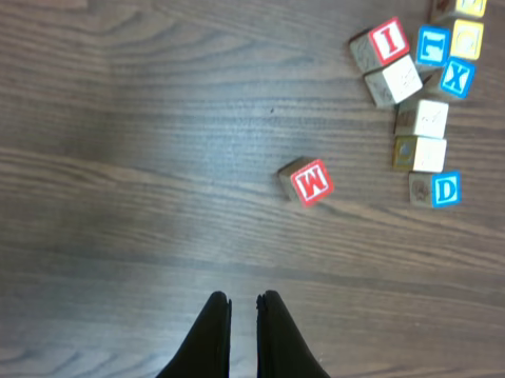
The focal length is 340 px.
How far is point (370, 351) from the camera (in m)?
0.350
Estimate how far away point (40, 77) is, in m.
0.256
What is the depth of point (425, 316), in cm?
35.8
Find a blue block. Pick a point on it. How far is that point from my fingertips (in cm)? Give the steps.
Where the fingertips would meet: pixel (235, 310), depth ~ 9.5 cm
Blue block: pixel (433, 46), depth ~ 28.6 cm
Forward = object depth - fingertip depth = 28.6 - 9.5 = 19.1 cm
Right of the fingertips ~ 16.5 cm
Down from the fingertips ~ -15.4 cm
Distance = sqrt(forward**2 + right**2 + down**2) = sqrt(19.1**2 + 16.5**2 + (-15.4)**2) = 29.6 cm
